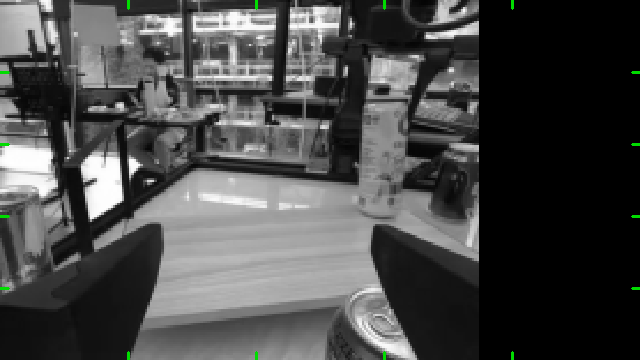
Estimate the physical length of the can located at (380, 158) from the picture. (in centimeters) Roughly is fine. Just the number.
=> 15
